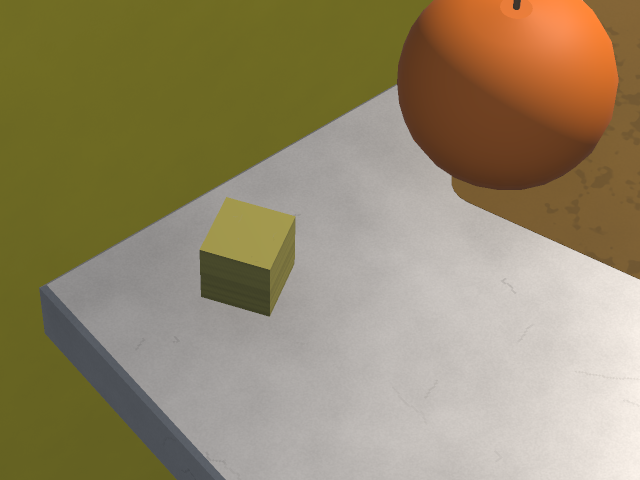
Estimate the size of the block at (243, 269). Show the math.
Physical size: about 3.5 cm
Opposite edges: (233, 305), (261, 207)
Size in pixels = sqrt((261 - 233)^2 + (305 - 207)^2) = 102 px
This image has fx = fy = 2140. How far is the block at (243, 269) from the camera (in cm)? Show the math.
Distance = focal length * physical size / size in pixels = 2140 * 3.5 / 102 = 73.4 cm
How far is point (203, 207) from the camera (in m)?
0.768
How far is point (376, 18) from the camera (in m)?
1.083
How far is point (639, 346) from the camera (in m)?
0.732
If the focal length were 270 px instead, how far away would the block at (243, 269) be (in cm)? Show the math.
Distance = focal length * physical size / size in pixels = 270 * 3.5 / 102 = 9.3 cm
